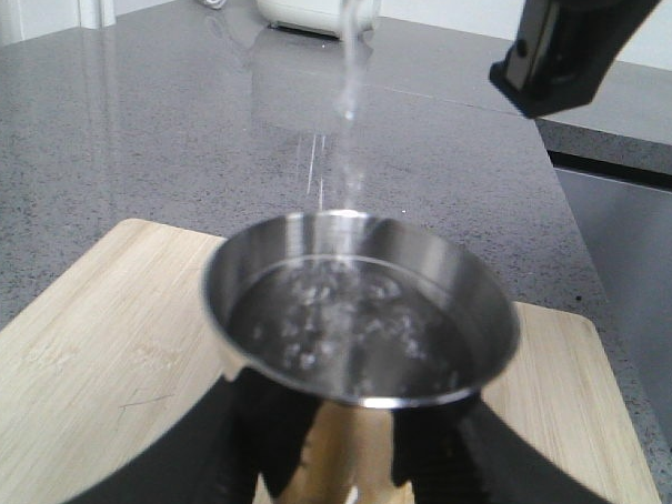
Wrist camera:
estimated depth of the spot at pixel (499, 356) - 0.083 metres
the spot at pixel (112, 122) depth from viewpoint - 0.490 metres
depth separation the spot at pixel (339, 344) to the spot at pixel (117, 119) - 0.395 metres
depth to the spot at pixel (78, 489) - 0.067 metres
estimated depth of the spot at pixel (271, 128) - 0.537 metres
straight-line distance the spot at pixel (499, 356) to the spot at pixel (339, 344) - 0.032 metres
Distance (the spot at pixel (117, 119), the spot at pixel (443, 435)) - 0.489 metres
